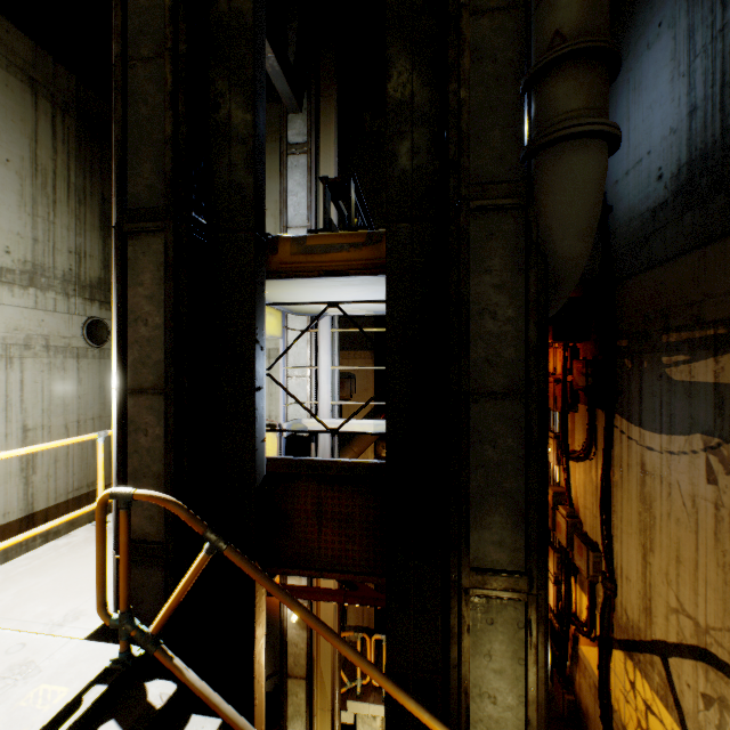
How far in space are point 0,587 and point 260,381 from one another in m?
3.52

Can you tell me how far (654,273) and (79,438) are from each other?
7971 mm

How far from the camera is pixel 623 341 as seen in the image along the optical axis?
5.47 m

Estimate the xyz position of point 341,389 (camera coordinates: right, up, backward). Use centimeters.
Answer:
(-62, -65, -960)

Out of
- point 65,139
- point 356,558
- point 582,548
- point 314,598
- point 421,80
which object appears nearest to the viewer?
point 421,80

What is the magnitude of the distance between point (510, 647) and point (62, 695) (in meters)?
3.28

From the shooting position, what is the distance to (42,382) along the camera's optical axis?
8.41m

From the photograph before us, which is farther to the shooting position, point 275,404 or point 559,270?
point 275,404

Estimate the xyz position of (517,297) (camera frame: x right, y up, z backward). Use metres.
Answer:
(1.18, 0.53, -2.82)

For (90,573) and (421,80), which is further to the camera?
(90,573)

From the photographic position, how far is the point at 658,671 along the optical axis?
465 cm

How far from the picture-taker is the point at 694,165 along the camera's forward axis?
404cm

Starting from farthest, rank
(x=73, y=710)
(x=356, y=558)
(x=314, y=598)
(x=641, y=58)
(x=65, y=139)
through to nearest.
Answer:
1. (x=65, y=139)
2. (x=641, y=58)
3. (x=314, y=598)
4. (x=356, y=558)
5. (x=73, y=710)

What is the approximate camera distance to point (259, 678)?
3607mm

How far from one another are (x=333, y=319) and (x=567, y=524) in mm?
5889

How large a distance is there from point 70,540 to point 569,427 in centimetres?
857

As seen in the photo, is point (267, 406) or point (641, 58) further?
point (267, 406)

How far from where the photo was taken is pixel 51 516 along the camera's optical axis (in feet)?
28.3

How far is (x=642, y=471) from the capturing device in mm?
4984

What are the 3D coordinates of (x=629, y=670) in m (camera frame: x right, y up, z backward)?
(3.85, -4.44, -5.32)

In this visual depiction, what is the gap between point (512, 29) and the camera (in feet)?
9.29

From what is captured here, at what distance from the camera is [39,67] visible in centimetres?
834

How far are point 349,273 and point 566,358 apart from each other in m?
5.24
